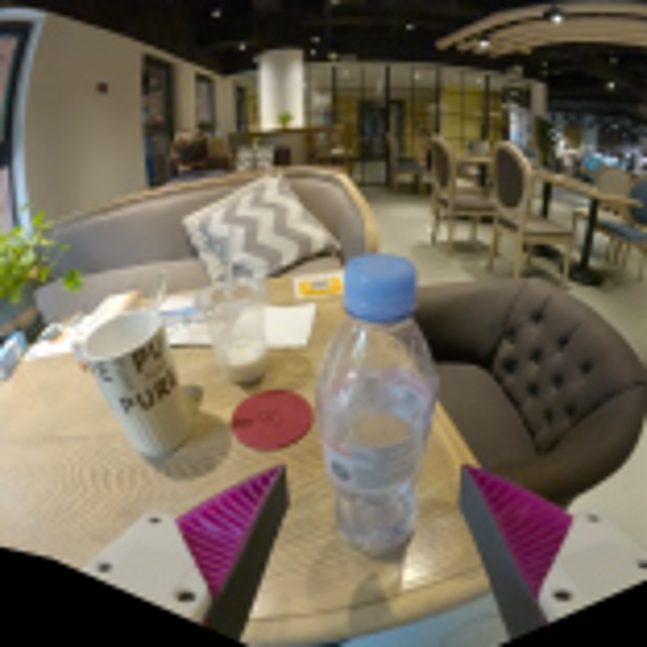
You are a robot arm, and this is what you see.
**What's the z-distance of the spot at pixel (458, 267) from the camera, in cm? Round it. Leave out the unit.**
262

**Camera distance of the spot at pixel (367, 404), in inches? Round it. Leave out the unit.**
6

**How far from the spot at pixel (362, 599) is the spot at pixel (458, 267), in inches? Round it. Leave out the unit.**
106

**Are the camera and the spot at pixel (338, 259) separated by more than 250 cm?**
no

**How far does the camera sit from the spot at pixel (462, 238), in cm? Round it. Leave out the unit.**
325

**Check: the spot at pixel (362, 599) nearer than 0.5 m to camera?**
yes

